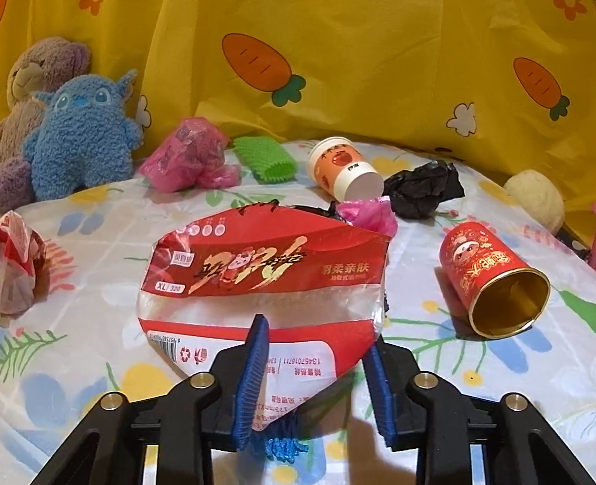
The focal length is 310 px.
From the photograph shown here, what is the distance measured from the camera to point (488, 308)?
20.7cm

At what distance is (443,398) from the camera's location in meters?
0.066

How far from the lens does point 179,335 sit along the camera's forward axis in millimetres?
146

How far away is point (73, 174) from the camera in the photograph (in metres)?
0.354

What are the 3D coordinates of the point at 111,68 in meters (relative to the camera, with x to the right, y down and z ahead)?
(-0.327, -0.300, 0.400)

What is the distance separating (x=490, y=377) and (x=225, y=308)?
17.0 cm

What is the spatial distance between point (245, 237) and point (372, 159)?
1.212 ft

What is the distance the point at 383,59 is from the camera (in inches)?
15.72

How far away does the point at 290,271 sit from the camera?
139mm

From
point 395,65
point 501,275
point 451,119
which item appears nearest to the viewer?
point 501,275

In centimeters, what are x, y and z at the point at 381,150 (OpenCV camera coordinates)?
(14.1, -15.8, 50.1)

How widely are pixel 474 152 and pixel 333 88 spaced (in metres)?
0.282

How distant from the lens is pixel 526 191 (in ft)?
1.431

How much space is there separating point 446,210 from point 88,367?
402mm

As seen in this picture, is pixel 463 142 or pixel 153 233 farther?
pixel 463 142

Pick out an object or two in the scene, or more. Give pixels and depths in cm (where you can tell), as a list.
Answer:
- white flowered plastic sheet [64,411]
- black crumpled bag [425,188]: 30.3 cm
- red paper cup [486,279]: 17.0 cm
- red wrapper bag [263,279]: 14.4 cm
- bigger pink bag [189,161]: 33.7 cm
- small pink wad [369,215]: 22.8 cm

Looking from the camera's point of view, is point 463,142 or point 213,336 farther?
point 463,142

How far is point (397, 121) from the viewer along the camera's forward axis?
47.1 cm
